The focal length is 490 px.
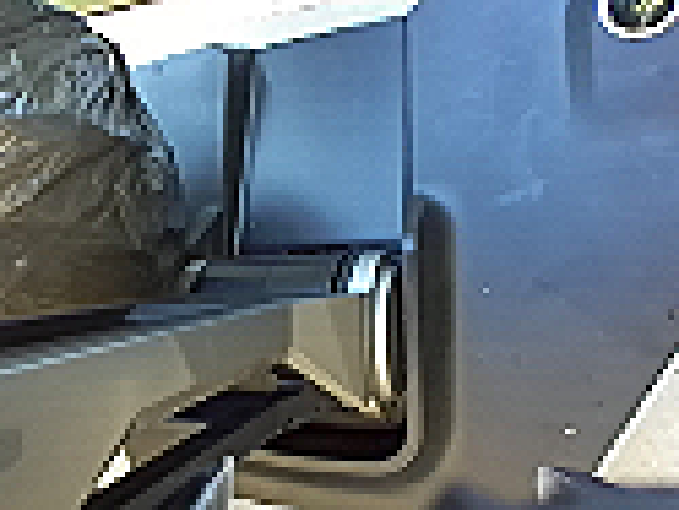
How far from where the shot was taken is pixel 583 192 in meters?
0.399

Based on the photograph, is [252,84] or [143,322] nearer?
[143,322]

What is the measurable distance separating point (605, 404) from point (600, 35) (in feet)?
0.893

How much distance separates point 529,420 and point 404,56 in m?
0.325

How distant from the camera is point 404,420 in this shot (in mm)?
375

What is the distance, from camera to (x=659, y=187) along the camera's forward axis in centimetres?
38.1

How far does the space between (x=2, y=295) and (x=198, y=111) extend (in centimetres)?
32.3

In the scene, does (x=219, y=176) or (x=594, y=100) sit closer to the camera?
(x=594, y=100)

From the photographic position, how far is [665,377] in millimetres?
325

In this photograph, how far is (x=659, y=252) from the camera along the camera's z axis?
1.243 feet

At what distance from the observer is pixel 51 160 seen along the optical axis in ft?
0.885

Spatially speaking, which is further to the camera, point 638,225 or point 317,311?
point 638,225

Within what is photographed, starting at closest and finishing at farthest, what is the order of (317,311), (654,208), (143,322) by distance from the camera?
(143,322)
(317,311)
(654,208)

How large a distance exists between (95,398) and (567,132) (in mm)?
382

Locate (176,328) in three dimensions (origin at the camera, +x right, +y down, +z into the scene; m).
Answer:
(-0.061, 0.027, 0.180)

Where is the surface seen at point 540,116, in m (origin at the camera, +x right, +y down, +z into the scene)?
(0.157, -0.109, 0.390)

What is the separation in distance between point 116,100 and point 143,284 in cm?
12.5

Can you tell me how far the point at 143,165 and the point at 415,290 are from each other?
8.24 inches

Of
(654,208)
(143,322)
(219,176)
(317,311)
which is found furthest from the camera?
(219,176)

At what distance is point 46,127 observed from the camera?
10.46 inches

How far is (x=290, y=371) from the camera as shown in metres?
0.277

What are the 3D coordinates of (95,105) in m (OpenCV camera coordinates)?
(-0.148, -0.091, 0.290)

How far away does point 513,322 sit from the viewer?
402 mm
